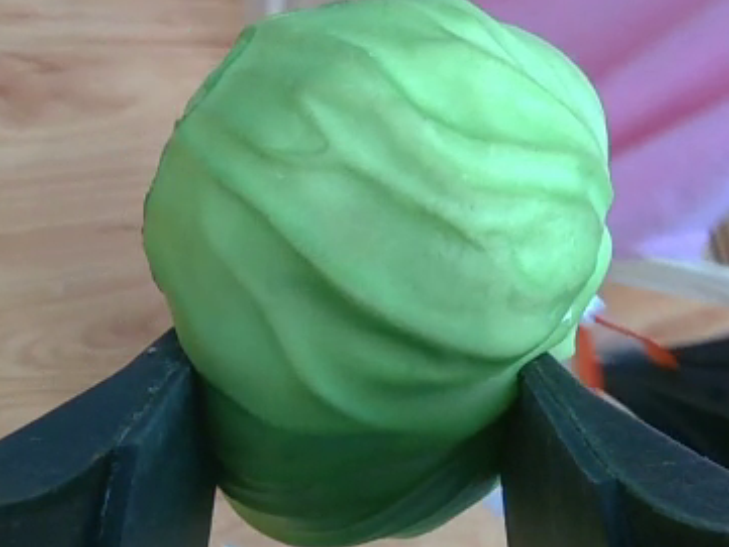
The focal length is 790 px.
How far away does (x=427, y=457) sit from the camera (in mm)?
118

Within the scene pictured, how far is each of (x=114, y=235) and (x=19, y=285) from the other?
6.9cm

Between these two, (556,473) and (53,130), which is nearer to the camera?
(556,473)

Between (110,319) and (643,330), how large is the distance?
1.647ft

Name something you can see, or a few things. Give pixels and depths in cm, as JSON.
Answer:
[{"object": "green toy cabbage", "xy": [380, 247], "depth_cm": 10.2}]

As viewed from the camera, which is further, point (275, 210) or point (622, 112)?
point (622, 112)

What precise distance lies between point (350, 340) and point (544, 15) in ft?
1.685

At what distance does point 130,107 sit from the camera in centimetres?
55.1

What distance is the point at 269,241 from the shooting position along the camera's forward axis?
0.339 feet

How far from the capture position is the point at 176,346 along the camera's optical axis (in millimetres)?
120

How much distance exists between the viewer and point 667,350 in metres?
0.349

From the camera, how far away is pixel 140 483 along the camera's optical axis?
83 millimetres

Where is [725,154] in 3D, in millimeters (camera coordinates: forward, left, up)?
(407, -189, 62)

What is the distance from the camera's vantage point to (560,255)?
0.110 metres

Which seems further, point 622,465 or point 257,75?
point 257,75

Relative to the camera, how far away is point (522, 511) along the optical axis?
110 mm

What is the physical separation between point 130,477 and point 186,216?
0.131 ft

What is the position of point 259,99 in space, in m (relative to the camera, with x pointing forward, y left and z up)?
(0.107, 0.014, 0.024)
